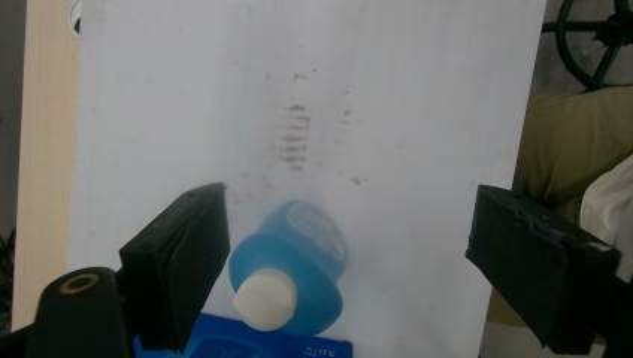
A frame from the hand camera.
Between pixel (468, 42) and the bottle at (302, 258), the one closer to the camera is the bottle at (302, 258).
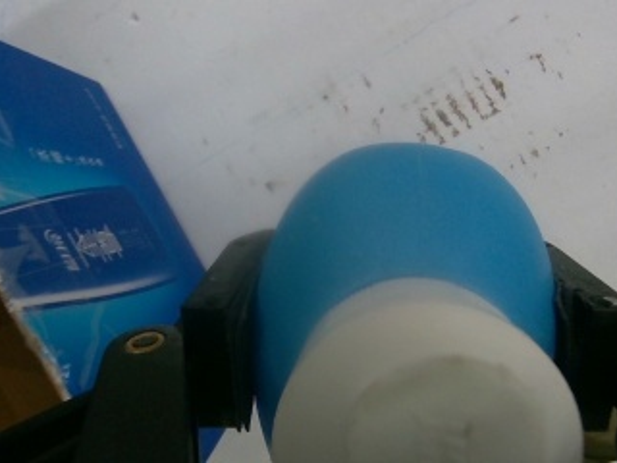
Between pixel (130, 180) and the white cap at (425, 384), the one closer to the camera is the white cap at (425, 384).
